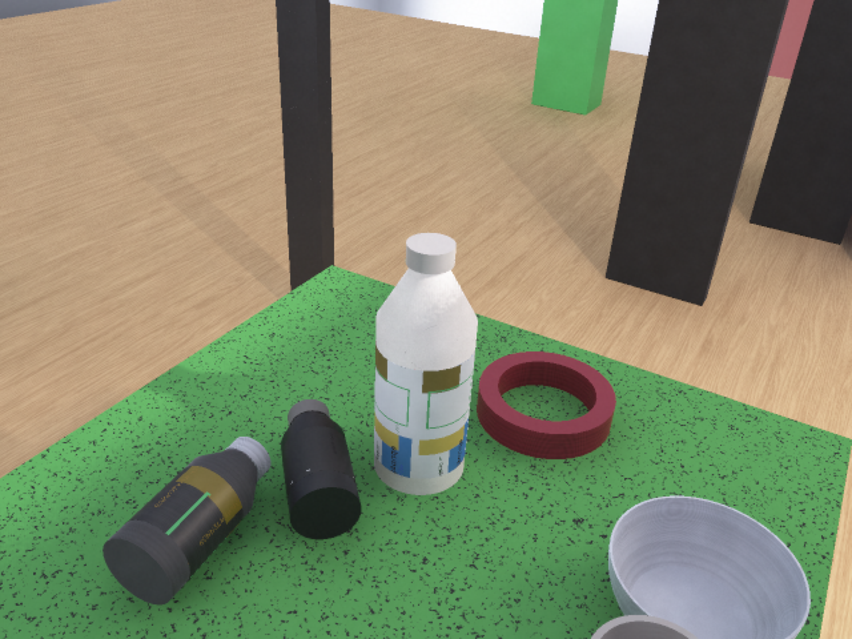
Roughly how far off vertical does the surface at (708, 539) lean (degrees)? 27
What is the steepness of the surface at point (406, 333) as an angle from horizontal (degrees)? 61
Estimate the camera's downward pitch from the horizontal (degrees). 32
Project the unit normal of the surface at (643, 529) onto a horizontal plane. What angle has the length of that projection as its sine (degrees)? 70
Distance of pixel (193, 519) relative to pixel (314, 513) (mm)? 73
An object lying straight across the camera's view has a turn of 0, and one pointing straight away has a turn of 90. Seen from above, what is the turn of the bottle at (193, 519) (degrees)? 66
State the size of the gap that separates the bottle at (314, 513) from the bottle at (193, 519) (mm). 8
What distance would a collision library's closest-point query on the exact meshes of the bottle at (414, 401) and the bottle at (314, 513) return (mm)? 19
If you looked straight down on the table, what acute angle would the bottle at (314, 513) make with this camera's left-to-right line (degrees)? 76
